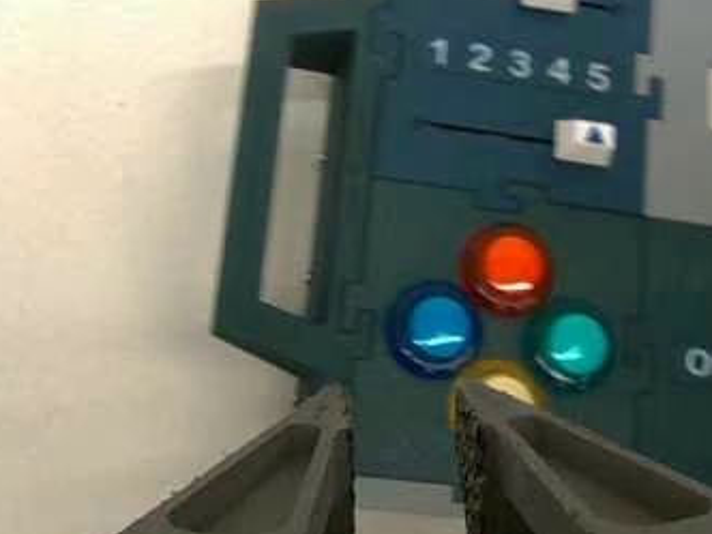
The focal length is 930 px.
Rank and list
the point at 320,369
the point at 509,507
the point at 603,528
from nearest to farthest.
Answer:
the point at 603,528, the point at 509,507, the point at 320,369

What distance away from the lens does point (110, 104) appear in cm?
39.4

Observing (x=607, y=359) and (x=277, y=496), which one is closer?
(x=277, y=496)

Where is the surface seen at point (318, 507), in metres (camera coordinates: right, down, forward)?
(-0.004, 0.025, 0.095)

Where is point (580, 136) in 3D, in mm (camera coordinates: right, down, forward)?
(77, -45, 319)

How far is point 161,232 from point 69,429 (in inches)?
3.47

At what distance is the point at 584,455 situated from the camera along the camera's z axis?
0.348 ft

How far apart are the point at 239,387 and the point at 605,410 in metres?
0.148

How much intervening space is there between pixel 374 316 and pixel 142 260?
12.2 cm

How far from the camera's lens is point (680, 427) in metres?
0.321

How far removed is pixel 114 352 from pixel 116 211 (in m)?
0.059

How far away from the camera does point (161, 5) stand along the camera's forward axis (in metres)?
0.406

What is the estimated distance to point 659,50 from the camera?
1.137ft

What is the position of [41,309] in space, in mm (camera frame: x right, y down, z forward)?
(-127, 17, 375)

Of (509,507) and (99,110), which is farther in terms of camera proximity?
(99,110)

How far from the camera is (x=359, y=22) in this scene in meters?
0.327

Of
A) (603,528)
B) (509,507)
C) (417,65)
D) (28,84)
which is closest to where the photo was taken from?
(603,528)

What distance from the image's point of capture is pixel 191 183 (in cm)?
39.4

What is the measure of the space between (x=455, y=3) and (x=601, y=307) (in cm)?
12.0

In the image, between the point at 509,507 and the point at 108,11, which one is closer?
the point at 509,507

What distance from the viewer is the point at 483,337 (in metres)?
0.315

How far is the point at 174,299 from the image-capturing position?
1.262 feet
